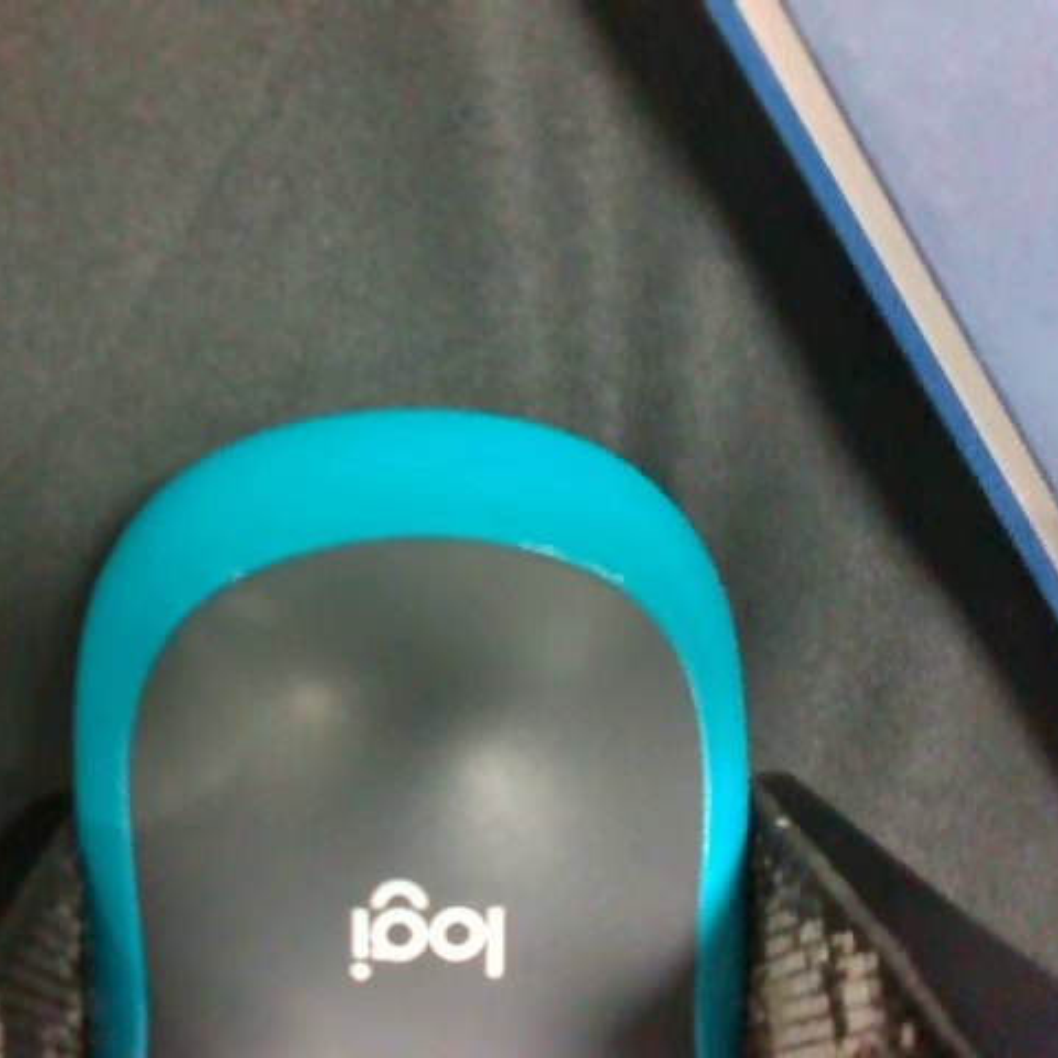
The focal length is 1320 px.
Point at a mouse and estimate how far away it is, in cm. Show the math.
Position in the image: (413, 743)
Endpoints: (76, 733), (746, 733)
Size in pixels = 746 - 76 = 670 px
Real size ≈ 5.2 cm
Distance = focal length · real size / size in pixels = 1320 · 5.2 / 670 = 10.2 cm
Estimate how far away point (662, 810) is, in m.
0.10
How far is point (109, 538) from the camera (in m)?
0.12
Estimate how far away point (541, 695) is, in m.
0.10
